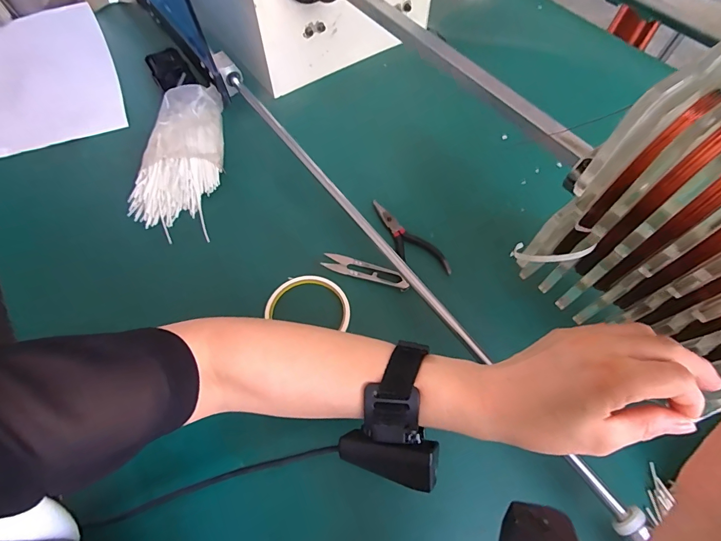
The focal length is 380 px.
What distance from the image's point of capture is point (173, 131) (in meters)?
0.486

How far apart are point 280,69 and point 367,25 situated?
0.157 m

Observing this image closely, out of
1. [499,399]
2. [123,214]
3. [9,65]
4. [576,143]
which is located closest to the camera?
[499,399]

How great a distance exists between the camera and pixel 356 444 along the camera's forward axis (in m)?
0.275

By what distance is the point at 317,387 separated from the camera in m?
0.251

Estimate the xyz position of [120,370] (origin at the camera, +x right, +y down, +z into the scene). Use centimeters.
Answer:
(-14.1, 5.9, 22.1)

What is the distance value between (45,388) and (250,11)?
506 mm

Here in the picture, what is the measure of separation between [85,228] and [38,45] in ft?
1.520

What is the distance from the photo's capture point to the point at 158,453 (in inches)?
12.73

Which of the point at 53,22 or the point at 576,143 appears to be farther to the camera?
the point at 53,22

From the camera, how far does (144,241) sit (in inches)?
18.14

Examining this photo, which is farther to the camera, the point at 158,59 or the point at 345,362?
the point at 158,59

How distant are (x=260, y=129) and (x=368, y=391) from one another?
1.485 ft

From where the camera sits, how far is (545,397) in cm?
21.5

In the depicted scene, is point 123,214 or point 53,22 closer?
point 123,214

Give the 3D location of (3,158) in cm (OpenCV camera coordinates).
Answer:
(-48.7, -15.2, 51.4)

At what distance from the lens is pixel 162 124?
49.0cm

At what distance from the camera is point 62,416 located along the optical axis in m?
0.194

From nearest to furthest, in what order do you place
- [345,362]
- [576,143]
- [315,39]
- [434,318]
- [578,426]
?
[578,426]
[345,362]
[576,143]
[434,318]
[315,39]

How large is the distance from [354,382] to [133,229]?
1.216 ft

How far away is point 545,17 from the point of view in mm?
722

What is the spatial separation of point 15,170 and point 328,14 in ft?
1.567

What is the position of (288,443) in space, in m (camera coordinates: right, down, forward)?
(-0.063, 0.152, 0.329)
